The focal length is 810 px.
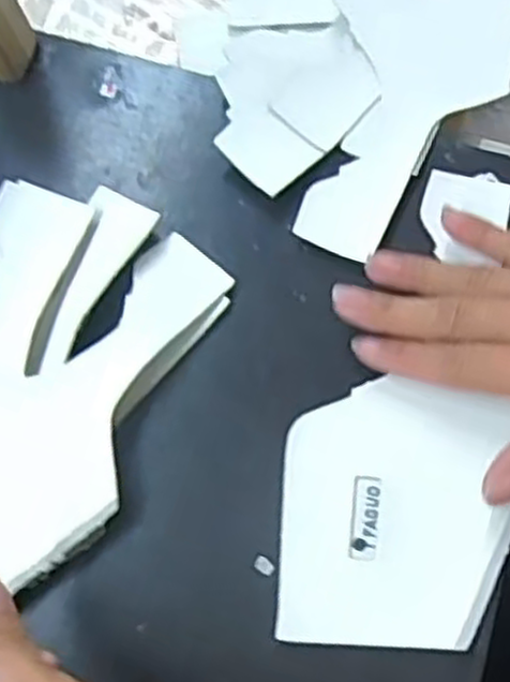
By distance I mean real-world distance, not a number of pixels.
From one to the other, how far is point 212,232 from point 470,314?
124 millimetres

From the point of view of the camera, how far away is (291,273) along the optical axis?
369 millimetres

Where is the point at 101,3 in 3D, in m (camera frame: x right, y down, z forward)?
(-0.082, -0.179, 0.442)

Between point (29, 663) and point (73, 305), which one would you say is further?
point (73, 305)

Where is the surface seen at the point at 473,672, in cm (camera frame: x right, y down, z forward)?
(8.6, 13.1, 31.4)

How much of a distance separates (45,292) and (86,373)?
42mm

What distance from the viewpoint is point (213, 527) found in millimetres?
341

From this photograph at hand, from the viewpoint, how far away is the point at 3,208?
1.207 ft

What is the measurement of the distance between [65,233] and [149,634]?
17.7 centimetres

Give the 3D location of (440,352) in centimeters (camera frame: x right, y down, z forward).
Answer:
(7.6, 0.5, 33.2)

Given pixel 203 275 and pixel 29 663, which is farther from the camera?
pixel 203 275

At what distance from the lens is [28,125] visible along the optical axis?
40.0 cm

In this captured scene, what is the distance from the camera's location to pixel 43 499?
328 mm

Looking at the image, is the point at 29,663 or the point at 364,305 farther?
the point at 364,305

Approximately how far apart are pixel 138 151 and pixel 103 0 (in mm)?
107

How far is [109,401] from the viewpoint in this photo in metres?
0.34

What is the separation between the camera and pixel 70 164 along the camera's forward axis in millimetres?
391

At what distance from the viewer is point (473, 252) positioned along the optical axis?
0.36m

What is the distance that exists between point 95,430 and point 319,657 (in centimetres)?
12.9

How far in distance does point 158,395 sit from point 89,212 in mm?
89

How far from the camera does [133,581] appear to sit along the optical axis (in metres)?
0.34
